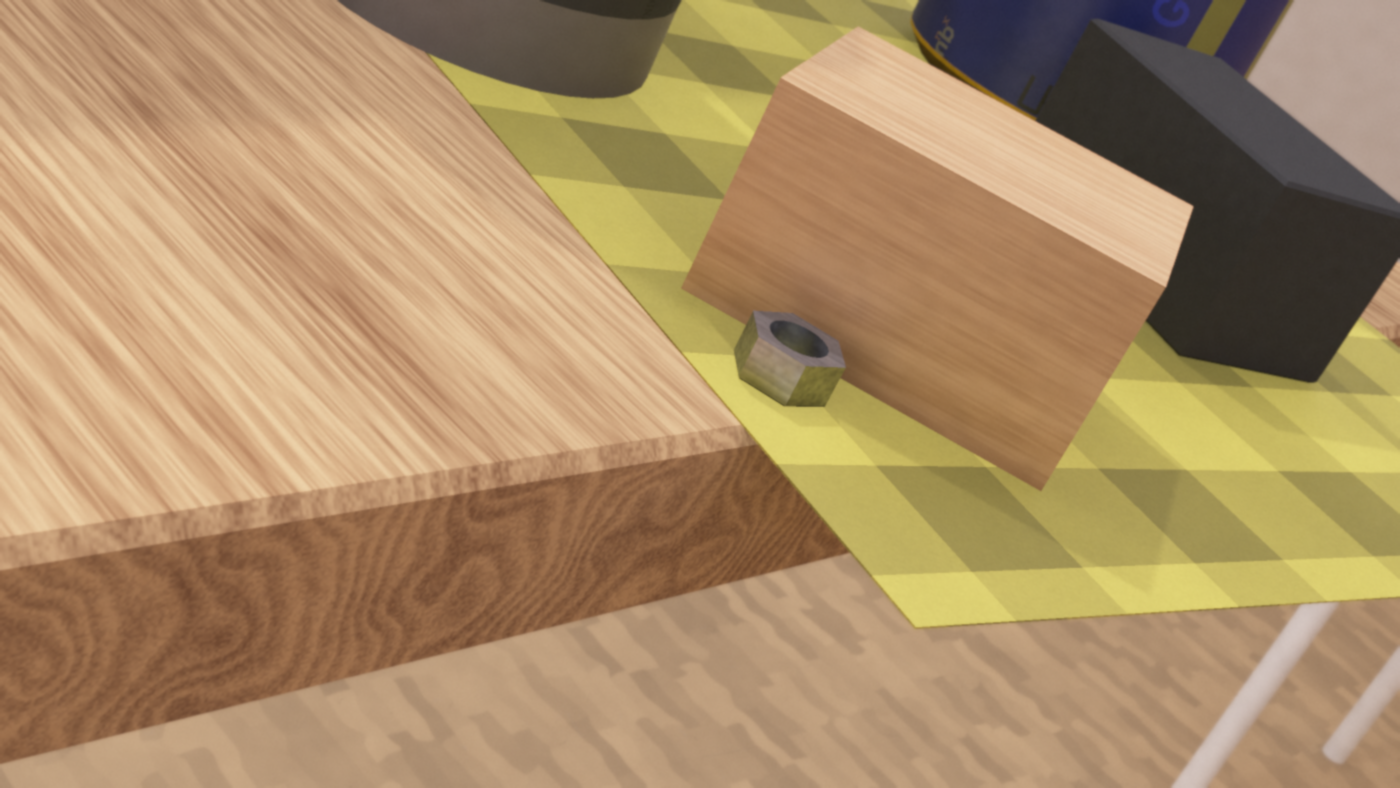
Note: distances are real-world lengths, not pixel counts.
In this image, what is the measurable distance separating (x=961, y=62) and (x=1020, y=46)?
1.5 centimetres

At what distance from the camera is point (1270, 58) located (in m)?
4.028

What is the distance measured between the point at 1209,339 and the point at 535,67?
0.412 feet

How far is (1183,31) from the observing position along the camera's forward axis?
396mm

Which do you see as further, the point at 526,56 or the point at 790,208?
the point at 526,56

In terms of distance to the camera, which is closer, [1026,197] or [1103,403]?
[1026,197]

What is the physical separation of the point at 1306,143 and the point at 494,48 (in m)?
0.150

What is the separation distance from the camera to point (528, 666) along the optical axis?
1.738 metres

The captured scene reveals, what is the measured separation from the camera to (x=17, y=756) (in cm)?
18.3

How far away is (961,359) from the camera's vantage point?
25.9cm

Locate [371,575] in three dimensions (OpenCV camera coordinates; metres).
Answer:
(-0.035, 0.020, 0.204)

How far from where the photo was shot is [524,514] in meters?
0.217

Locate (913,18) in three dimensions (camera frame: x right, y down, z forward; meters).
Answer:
(0.049, -0.086, 0.432)

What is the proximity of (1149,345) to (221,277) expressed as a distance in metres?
0.174

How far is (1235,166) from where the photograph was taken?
326 millimetres

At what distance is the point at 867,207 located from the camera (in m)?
0.256
